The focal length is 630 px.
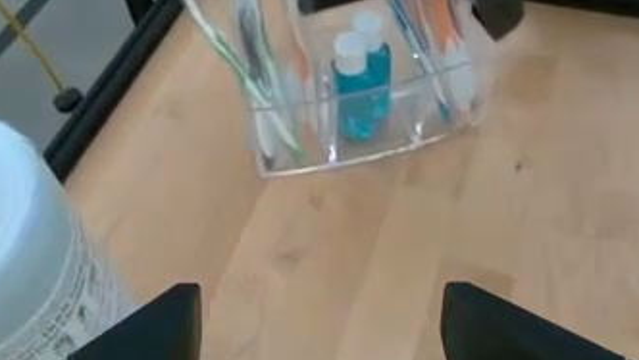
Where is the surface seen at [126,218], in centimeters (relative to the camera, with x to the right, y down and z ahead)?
(-14.8, 2.9, 46.2)

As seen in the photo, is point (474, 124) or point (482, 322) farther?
point (474, 124)

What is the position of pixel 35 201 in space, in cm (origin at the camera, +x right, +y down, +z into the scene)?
(-10.5, 0.8, 22.0)

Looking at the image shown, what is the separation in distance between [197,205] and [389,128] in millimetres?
158

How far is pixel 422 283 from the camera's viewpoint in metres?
0.423

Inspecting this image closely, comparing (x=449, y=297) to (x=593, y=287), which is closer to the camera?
(x=449, y=297)

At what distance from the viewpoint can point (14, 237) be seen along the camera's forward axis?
0.208m

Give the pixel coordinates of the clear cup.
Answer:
(374, 102)

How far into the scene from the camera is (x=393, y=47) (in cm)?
45.5

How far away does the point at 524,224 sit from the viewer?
44.8 cm

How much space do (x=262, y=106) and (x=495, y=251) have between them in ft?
0.616

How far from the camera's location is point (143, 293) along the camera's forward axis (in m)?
0.425

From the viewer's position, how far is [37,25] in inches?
73.95

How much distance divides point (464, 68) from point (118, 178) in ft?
0.906

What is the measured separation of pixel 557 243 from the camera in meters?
0.437

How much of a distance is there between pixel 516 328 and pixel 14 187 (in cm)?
19.2

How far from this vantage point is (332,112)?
448 millimetres

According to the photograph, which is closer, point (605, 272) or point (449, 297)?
point (449, 297)
